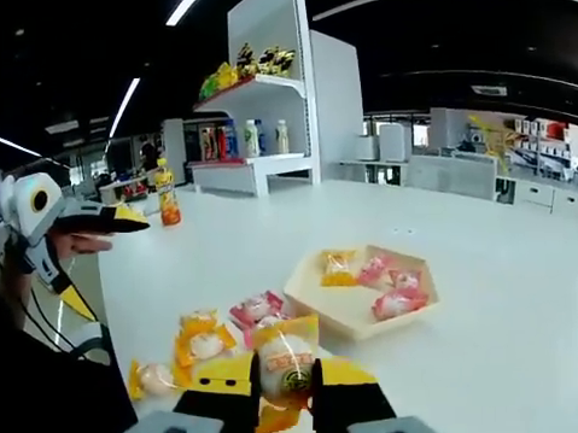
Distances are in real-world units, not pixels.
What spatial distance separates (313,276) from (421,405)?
250 mm

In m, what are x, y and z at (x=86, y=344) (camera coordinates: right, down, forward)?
(-0.384, 0.234, 0.319)

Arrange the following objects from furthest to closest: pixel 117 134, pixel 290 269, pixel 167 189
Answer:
pixel 117 134 → pixel 167 189 → pixel 290 269

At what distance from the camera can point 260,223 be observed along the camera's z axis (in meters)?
0.706

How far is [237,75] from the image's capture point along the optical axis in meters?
1.090

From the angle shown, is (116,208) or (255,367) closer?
(255,367)

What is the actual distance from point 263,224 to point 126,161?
662.0 cm

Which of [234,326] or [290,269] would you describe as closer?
[234,326]

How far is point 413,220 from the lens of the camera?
2.079 feet

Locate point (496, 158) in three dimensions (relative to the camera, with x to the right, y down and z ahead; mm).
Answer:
(1737, -522, 1570)

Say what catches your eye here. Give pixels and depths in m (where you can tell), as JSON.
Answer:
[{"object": "beige hexagonal bowl", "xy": [352, 320]}, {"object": "yellow-wrapped marshmallow packet", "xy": [286, 366], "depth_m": 0.094}, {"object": "white table", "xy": [515, 341]}, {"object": "yellow bottle", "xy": [168, 203], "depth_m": 0.747}]

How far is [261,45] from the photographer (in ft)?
4.135

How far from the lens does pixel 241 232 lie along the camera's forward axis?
0.646m

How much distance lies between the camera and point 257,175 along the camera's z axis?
41.11 inches

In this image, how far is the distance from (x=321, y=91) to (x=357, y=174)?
46.24 inches

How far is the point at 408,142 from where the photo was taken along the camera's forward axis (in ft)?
7.756

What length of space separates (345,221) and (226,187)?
29.66 inches

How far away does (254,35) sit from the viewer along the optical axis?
1282mm
